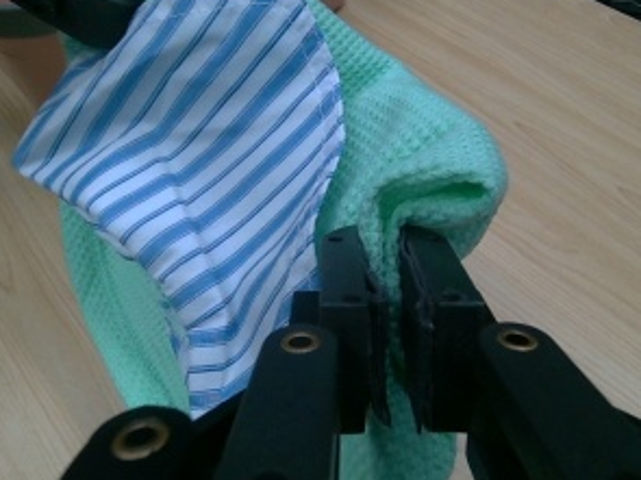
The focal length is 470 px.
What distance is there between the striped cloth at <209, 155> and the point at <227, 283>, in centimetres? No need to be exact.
4 centimetres

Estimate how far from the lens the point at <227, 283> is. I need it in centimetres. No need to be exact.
12 centimetres

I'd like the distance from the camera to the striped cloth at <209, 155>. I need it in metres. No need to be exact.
0.13 metres

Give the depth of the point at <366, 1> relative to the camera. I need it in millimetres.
389 millimetres

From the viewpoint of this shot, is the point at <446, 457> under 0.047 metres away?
no

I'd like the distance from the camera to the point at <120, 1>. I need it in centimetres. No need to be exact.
11 centimetres

